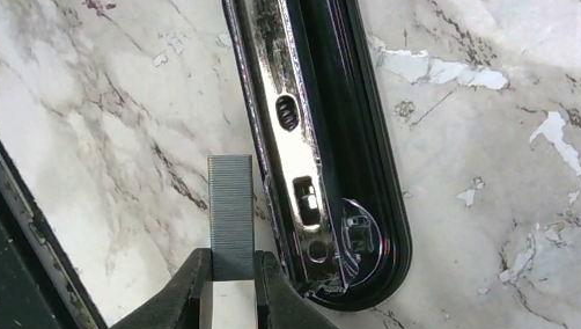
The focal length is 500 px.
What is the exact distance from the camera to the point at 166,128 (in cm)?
17.9

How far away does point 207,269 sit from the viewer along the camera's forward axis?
125mm

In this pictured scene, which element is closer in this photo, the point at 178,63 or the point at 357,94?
the point at 357,94

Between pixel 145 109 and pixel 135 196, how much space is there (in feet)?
0.109

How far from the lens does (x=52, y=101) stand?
0.641ft

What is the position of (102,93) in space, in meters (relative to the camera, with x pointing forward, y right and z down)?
(0.187, -0.071, -0.027)

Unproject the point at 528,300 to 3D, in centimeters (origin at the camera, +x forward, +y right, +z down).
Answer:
(14.6, 6.8, 3.9)

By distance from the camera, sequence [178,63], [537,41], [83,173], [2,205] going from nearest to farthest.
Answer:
[537,41] < [178,63] < [83,173] < [2,205]

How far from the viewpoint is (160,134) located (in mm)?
181

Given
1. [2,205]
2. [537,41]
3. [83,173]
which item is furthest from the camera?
[2,205]

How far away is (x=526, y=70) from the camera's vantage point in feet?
0.457

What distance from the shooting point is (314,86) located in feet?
0.492

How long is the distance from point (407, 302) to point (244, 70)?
8.8cm

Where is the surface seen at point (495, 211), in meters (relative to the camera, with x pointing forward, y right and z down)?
(0.146, 0.058, 0.013)

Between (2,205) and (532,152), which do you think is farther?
(2,205)

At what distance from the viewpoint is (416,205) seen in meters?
0.153

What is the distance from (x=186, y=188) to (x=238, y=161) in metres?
0.043

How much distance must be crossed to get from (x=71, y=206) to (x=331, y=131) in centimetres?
11.6

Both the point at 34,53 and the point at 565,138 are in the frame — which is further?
the point at 34,53

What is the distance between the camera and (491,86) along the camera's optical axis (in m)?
0.142

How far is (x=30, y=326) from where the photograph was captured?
218 millimetres

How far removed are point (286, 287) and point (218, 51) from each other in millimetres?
91

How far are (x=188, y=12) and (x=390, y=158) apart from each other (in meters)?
0.083
